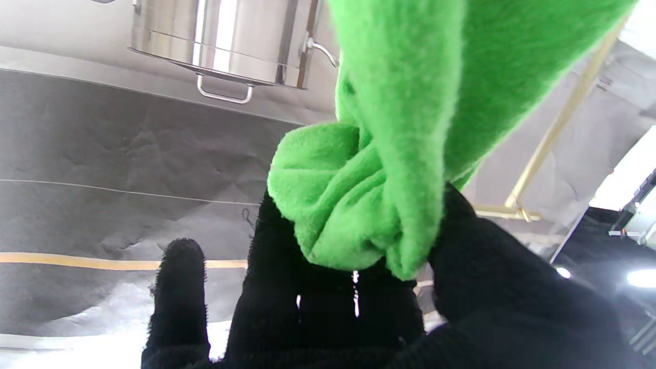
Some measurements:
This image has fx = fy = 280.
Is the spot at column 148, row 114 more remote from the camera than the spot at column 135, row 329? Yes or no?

no

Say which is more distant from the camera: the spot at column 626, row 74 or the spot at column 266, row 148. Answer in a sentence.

Comparing the spot at column 626, row 74 with the spot at column 266, row 148, the object at greater depth is the spot at column 626, row 74.

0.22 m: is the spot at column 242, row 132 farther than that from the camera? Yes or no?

yes

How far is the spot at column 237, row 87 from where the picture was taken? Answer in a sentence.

The camera sees the spot at column 237, row 87 at a depth of 0.476 m.

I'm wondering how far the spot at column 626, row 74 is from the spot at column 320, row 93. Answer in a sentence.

The 3D distance between the spot at column 320, row 93 and the spot at column 626, row 74 comes to 0.997 m.

